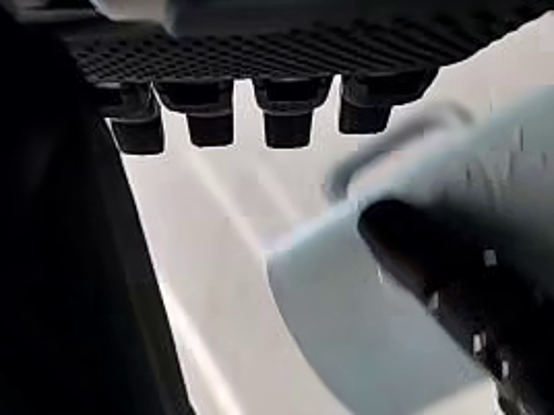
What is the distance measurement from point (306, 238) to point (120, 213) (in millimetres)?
234

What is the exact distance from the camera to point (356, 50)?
83mm

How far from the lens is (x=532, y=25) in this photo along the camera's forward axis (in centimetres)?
75.5

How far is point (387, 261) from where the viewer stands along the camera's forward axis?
26.3 cm

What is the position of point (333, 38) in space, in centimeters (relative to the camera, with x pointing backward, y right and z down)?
(-7.7, 0.7, -2.0)

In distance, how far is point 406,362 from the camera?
282 mm

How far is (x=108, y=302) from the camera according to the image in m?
0.058

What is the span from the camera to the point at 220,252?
0.901 meters

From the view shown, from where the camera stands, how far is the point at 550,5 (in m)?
0.067

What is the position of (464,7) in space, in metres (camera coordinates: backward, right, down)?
(-0.060, 0.017, -0.018)

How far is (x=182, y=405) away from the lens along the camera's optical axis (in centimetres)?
7.2

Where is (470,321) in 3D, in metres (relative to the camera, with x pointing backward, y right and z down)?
(-0.244, 0.074, 0.044)

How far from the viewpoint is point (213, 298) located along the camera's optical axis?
902 millimetres
